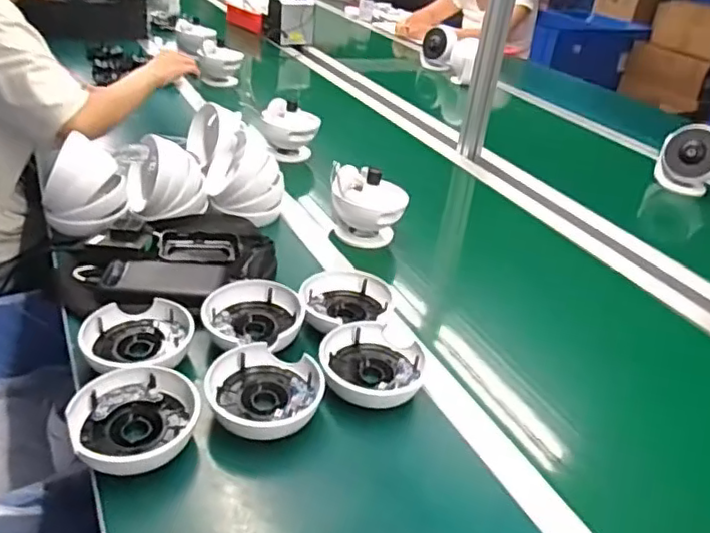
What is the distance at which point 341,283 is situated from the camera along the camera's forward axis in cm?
80.5

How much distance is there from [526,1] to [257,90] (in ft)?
3.41

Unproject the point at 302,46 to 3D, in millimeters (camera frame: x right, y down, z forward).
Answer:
(-168, -707, 1927)

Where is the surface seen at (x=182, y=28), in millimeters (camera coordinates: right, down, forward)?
(-508, -700, 1756)

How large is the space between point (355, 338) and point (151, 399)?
23.5 cm

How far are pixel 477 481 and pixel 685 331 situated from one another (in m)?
0.47

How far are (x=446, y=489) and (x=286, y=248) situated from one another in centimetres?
46.6

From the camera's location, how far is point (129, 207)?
0.93 meters

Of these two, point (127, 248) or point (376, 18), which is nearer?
point (127, 248)

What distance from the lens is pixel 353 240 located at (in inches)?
38.48

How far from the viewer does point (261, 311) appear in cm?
74.7

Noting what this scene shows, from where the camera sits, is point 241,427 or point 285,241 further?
point 285,241

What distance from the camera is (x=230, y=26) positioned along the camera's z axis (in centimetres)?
217.7

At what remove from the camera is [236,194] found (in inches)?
36.27

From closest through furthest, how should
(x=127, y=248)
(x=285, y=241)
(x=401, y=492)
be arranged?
(x=401, y=492) < (x=127, y=248) < (x=285, y=241)

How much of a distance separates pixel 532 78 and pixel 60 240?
1998 millimetres

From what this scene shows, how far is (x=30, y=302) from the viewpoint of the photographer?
1019 mm

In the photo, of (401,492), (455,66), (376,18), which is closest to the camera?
(401,492)

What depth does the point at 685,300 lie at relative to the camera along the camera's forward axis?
3.013 feet

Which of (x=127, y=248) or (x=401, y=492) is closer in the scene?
(x=401, y=492)

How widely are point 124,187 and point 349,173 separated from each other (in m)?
0.34

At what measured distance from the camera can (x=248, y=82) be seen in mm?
2208

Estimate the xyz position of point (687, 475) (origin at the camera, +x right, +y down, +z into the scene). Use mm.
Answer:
(441, 277, 834)
